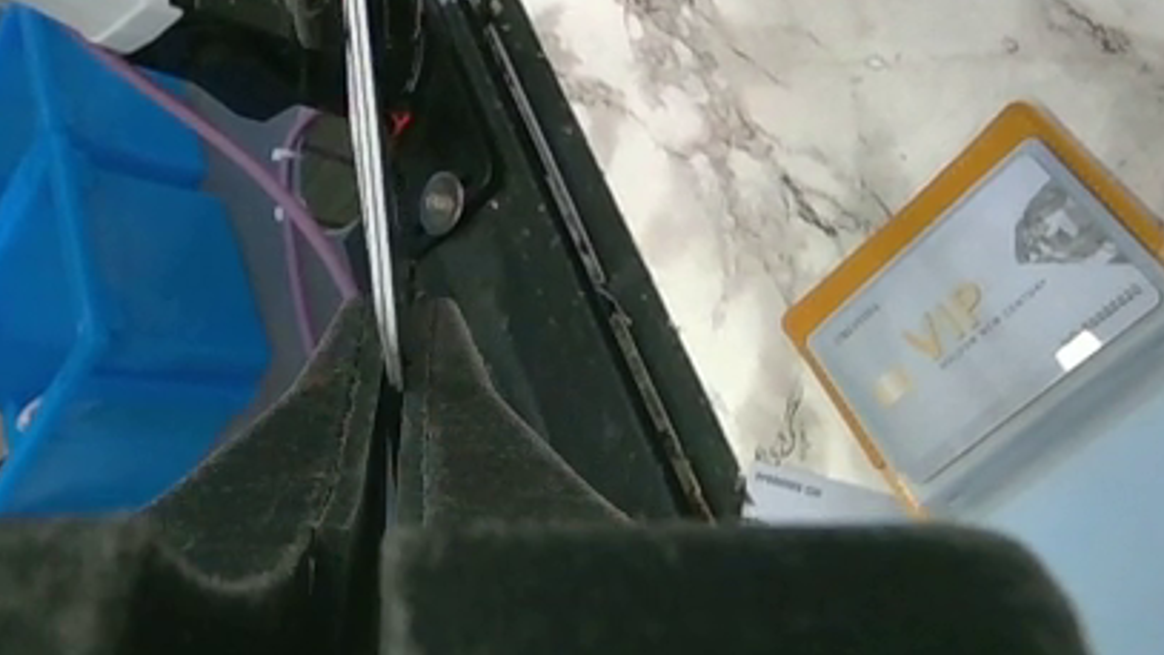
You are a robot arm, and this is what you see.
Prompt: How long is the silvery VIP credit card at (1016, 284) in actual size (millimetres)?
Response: 91 mm.

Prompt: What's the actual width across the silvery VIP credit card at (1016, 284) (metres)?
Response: Around 0.054 m across.

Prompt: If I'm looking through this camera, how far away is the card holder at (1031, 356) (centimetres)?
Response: Maybe 30.4 cm.

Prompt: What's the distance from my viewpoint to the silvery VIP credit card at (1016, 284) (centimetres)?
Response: Somewhere near 31.0 cm.

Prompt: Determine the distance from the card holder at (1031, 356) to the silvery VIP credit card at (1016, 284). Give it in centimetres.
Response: ~2.0 cm

